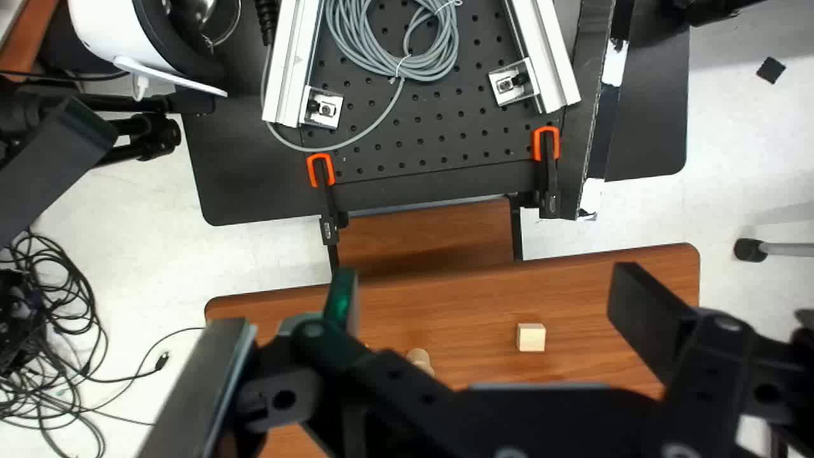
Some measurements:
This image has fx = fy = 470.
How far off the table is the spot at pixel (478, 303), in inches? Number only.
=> 0.0
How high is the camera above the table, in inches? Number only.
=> 21.3
